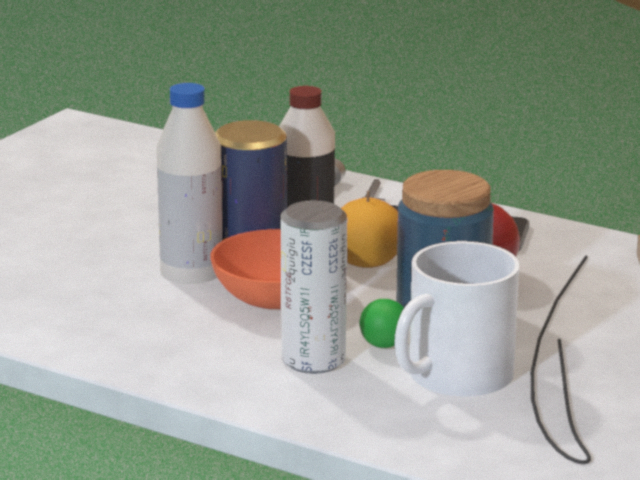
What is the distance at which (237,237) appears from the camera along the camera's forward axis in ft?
5.866

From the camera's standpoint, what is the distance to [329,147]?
1.865 meters

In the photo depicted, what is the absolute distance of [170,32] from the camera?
5.047 m

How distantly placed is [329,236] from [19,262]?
1.238 ft

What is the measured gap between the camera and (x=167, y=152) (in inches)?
68.83

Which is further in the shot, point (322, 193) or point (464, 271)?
point (322, 193)

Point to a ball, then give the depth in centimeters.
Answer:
(380,322), 165.2 centimeters

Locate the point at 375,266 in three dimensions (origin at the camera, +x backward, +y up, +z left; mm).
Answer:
(-1811, -24, -50)

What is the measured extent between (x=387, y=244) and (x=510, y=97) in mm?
2860

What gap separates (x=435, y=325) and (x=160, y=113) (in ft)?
9.764

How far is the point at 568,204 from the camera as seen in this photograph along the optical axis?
4026 mm

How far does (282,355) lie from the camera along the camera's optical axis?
1644 mm

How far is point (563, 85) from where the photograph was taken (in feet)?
15.382

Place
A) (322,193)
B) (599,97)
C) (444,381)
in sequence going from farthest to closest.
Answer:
(599,97) → (322,193) → (444,381)

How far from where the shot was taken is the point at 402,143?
4.337 metres

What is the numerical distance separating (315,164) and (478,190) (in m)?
0.227

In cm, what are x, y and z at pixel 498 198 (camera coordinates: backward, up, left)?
(-405.3, 8.4, -36.1)

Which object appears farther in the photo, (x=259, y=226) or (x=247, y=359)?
(x=259, y=226)
